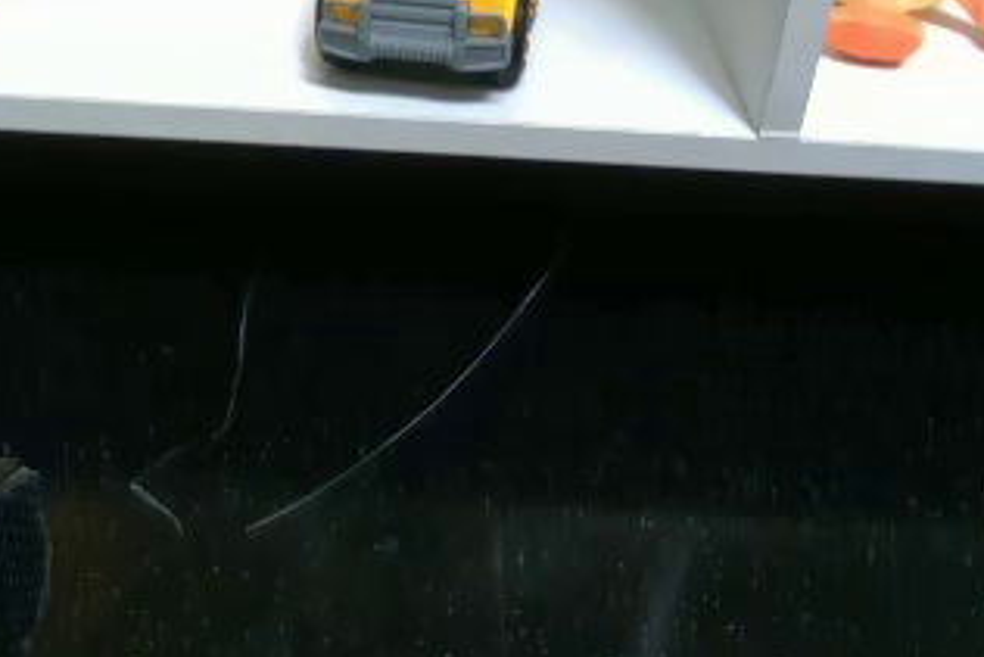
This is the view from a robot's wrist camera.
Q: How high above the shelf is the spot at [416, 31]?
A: 0.025 m
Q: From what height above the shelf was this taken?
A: 0.141 m
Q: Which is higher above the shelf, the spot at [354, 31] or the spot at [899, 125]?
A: the spot at [354, 31]
